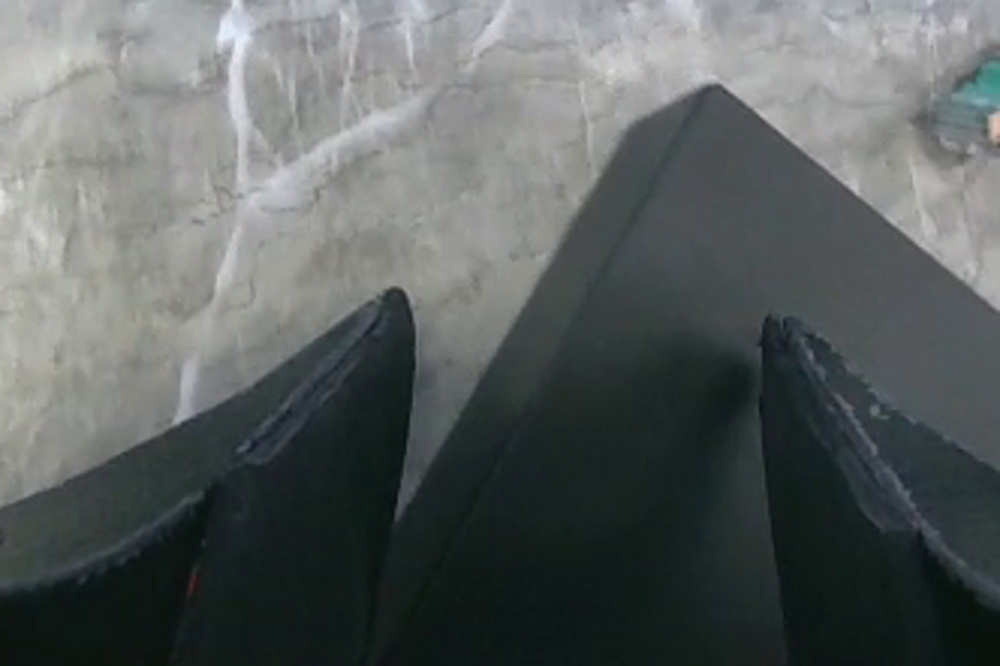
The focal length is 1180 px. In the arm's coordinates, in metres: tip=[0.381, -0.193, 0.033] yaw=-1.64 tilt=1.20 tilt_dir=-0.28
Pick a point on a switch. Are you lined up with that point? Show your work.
Switch: at (700, 284)
Spot straight below the gripper: (587, 337)
Error right in the image ≈ 0.014 m
Error up in the image ≈ 0.007 m
Image right, in the arm's axes = (cos(yaw), sin(yaw)) = (cos(-1.64), sin(-1.64)) = (-0.069, -0.998)
Image up, in the arm's axes = (-sin(yaw), cos(yaw)) = (0.998, -0.069)
Move = error right × image right + error up × image up = 0.014 × (-0.069, -0.998) + 0.007 × (0.998, -0.069) = (0.006, -0.014) m
Goal = tip + move = (0.381, -0.193) + (0.006, -0.014) = (0.387, -0.207) m
Distance to move = √(0.006² + (-0.014)²) = 0.015 m
Lined up (within 0.02 m)? 0.015 < 0.02, so yes
